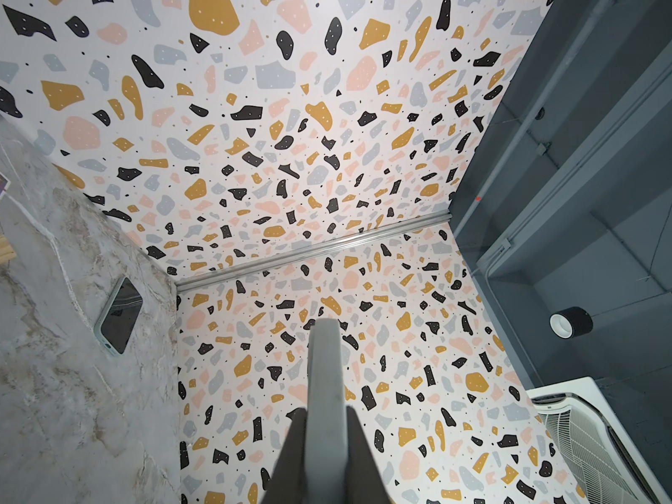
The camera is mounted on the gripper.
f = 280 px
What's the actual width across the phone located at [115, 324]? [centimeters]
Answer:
7 centimeters
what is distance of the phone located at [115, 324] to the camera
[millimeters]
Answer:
524 millimeters
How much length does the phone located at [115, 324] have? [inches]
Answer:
6 inches
